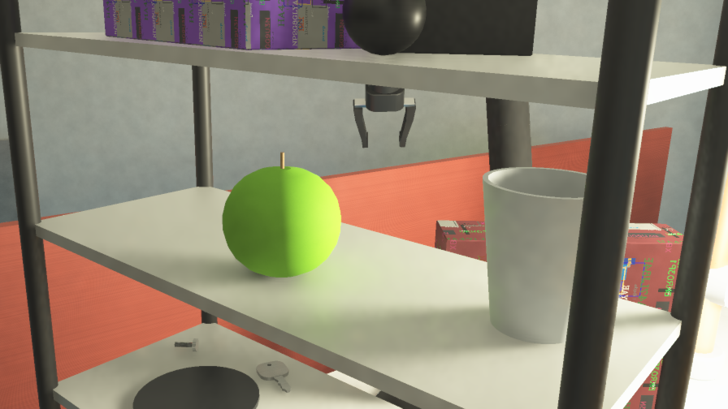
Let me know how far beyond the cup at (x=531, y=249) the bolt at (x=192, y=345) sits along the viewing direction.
The bolt at (x=192, y=345) is 29.0 cm farther back.

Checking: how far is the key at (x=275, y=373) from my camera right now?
59.2 cm or so.

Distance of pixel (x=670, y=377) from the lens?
40.0 cm or so.

